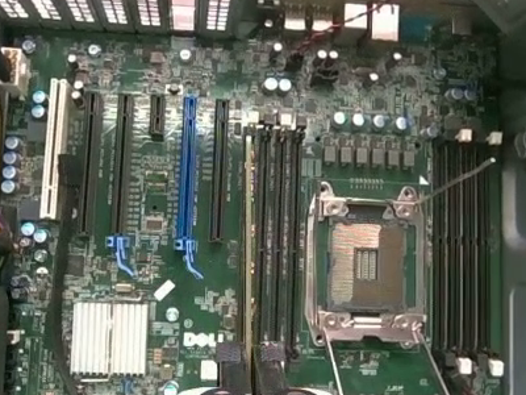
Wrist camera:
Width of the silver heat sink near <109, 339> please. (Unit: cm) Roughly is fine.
about 4 centimeters
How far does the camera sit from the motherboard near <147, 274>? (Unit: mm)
about 321 millimeters
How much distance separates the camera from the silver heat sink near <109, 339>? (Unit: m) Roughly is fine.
about 0.31 meters
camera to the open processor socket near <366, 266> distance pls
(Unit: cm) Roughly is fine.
about 33 centimeters
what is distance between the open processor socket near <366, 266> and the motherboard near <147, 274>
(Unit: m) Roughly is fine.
about 0.14 meters
